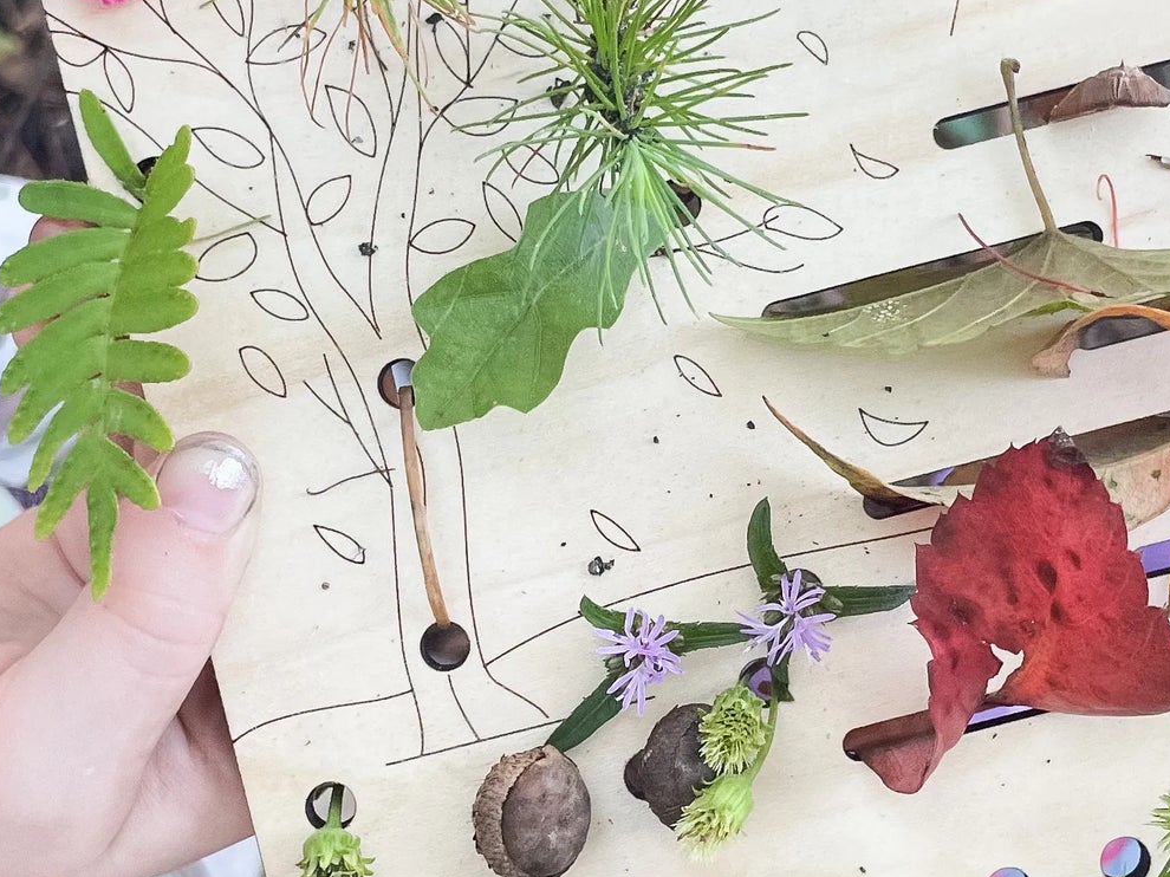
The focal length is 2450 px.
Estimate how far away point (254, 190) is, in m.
0.310
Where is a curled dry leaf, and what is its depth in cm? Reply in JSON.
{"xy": [1117, 474], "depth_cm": 30.2}
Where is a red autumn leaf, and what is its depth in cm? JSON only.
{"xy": [1032, 611], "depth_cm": 28.4}
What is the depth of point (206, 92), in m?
0.311
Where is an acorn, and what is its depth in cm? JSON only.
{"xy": [532, 816], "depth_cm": 29.9}
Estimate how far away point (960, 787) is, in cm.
31.0
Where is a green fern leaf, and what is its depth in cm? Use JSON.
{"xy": [99, 331], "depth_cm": 28.6}
